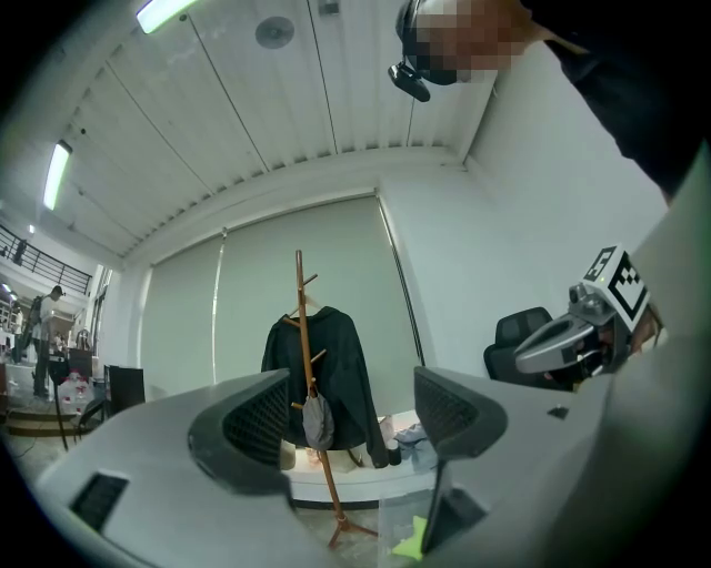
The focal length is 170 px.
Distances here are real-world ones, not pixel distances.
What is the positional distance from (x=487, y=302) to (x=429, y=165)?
150.9cm

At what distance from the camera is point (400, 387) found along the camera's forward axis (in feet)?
3.615

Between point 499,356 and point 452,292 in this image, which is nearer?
point 499,356

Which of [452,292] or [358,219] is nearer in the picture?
[452,292]

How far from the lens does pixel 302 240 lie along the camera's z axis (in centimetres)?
158.5

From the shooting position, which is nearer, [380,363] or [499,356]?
[499,356]

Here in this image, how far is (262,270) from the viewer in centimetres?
151.3

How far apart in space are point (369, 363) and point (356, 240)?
3.493 ft

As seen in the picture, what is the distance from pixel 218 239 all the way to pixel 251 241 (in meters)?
0.607

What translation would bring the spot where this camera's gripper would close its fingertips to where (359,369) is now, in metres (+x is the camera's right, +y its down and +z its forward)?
(0.005, 0.297, 0.536)

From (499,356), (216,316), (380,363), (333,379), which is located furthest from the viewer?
(216,316)

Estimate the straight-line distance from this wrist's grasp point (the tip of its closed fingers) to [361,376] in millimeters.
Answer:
618

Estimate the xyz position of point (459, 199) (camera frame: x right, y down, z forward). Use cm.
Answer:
(95.2, -79.8, 130.6)

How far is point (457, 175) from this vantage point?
4.679ft

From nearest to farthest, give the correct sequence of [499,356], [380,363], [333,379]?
[333,379] < [499,356] < [380,363]

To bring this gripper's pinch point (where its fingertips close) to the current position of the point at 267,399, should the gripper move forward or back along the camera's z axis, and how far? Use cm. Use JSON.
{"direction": "back", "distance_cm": 4.6}

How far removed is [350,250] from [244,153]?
1523mm

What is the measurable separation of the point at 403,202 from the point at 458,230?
1.674ft

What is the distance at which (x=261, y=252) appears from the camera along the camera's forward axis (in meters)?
1.589

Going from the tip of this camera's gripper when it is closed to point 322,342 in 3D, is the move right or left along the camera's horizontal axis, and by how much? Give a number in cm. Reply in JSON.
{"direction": "left", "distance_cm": 17.2}

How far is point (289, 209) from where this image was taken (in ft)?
5.569

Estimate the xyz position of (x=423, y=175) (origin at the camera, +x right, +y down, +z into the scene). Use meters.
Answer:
(0.678, -1.102, 1.441)

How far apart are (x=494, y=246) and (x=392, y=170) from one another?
1208 mm

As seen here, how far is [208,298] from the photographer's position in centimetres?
145.9

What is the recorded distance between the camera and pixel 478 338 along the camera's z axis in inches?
35.94

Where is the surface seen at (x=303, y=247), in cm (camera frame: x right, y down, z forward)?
(-50.5, -35.9, 155.2)

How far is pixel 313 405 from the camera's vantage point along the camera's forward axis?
60.5 centimetres
